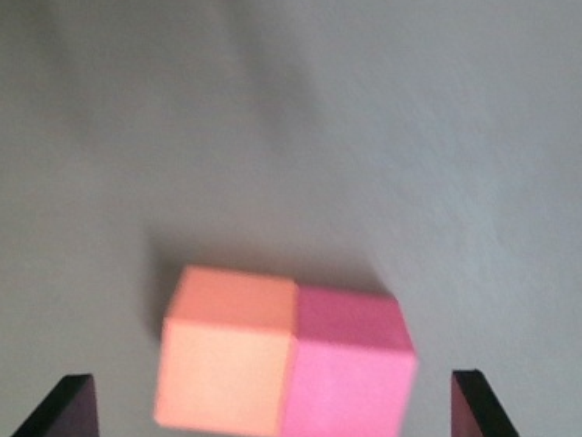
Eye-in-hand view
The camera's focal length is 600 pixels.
If the red block located at x=346, y=372 started tipping sideways toward the orange block located at x=224, y=352, which side of the red block located at x=346, y=372, right or left as the camera sees it, would need a brace?
Answer:
Left
If the photo were cut vertically halfway between the orange block located at x=224, y=352 and the red block located at x=346, y=372, would the orange block located at x=224, y=352 be on the right or left piece?
Answer:
Left
